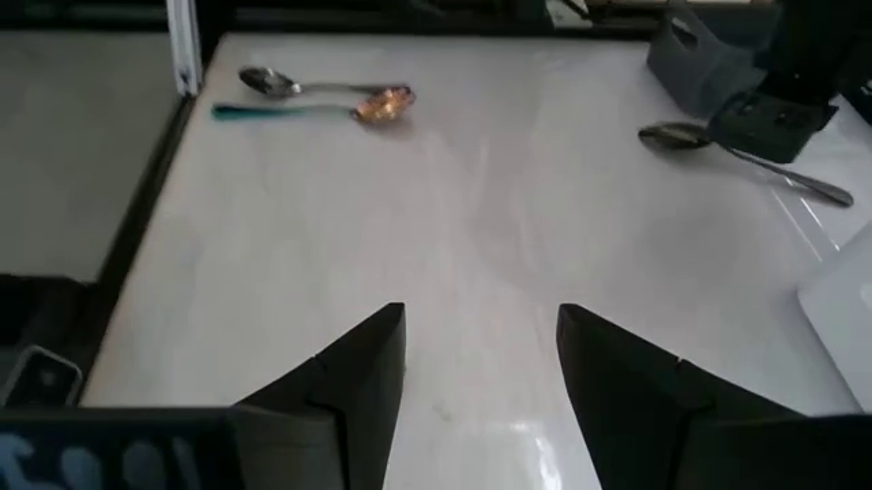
Operator: How far are you from the silver spoon at x=259, y=76? Measure from the fingertips.
Robot: 0.428 m
